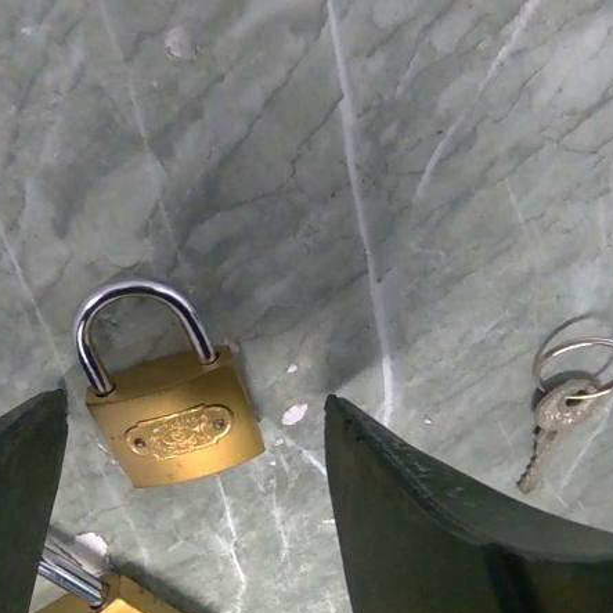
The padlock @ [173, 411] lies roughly 0.3 in from the fingertips.
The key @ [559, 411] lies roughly 4.0 in from the fingertips.
